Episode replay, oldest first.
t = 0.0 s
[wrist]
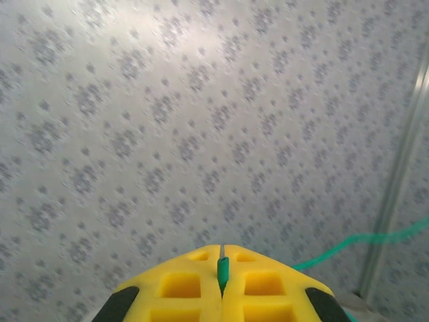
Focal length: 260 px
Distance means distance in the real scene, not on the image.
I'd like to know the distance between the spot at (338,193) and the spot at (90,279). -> 62.6 centimetres.
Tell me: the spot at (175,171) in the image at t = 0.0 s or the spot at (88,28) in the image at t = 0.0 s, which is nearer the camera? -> The spot at (88,28) in the image at t = 0.0 s.
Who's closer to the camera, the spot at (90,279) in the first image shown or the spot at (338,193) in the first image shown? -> The spot at (90,279) in the first image shown.
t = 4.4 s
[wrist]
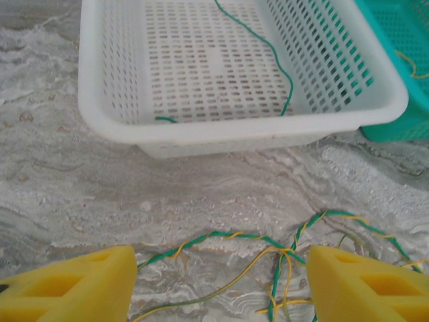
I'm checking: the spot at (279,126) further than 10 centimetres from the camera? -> Yes.
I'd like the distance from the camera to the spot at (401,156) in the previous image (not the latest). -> 77.1 centimetres.
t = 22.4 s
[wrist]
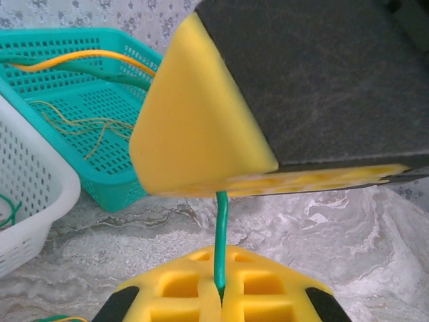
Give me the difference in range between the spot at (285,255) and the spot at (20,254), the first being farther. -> 12.8 centimetres.
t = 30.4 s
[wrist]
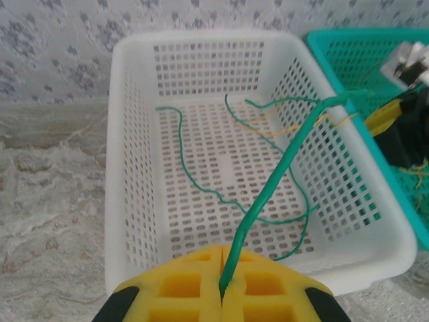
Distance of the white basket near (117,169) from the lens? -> 24.3 centimetres.
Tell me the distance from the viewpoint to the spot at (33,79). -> 39.4 centimetres.
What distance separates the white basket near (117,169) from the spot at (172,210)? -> 11.2 centimetres.
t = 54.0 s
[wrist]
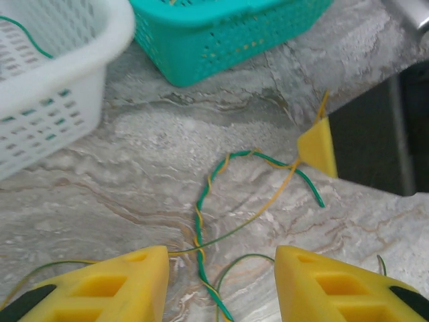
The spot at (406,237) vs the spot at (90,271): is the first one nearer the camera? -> No.
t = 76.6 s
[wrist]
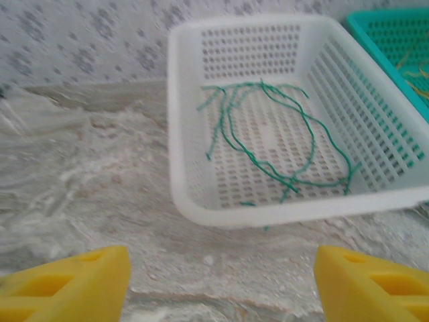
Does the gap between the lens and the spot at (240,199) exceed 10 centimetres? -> Yes.
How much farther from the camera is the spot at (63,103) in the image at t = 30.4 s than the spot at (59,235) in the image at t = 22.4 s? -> 14.4 centimetres.
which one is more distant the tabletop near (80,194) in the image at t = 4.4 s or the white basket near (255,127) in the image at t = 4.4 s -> The tabletop.
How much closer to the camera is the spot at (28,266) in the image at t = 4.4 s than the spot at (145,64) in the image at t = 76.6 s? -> 27.4 centimetres.
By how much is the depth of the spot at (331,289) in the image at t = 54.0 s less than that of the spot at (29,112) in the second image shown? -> 21.3 centimetres.
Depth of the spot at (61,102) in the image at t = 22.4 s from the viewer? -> 46.4 centimetres.
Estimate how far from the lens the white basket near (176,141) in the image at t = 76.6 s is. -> 25.8 centimetres.
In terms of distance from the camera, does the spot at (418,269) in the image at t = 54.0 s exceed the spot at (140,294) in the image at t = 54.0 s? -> Yes.
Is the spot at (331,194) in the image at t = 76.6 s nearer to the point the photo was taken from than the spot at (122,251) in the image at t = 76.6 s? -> No.
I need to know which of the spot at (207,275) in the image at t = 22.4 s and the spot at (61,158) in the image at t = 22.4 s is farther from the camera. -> The spot at (61,158) in the image at t = 22.4 s.
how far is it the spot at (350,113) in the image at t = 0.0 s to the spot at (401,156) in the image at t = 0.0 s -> 26.0 centimetres.
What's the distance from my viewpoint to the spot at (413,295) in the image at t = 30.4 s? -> 30.4 centimetres.
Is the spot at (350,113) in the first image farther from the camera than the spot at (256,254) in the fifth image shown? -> Yes.
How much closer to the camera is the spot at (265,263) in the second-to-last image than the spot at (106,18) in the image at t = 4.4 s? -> 4.7 centimetres.
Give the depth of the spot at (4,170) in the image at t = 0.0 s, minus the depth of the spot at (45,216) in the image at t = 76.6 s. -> 5.7 centimetres.
